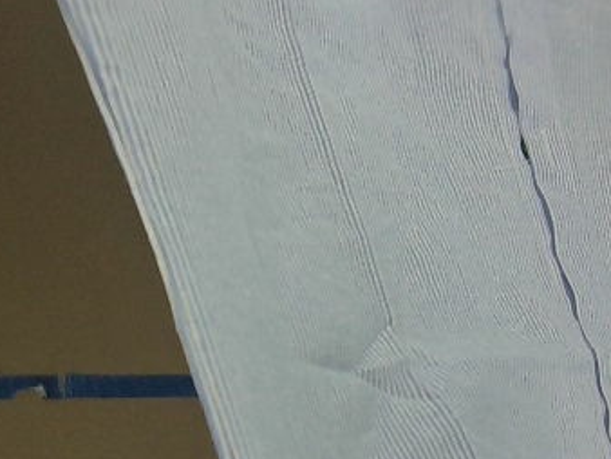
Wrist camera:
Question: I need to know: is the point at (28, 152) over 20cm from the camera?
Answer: Yep

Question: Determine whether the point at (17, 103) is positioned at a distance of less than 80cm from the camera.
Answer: Yep

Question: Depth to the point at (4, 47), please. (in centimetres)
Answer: 34.5cm

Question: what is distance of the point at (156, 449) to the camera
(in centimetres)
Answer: 34.8cm

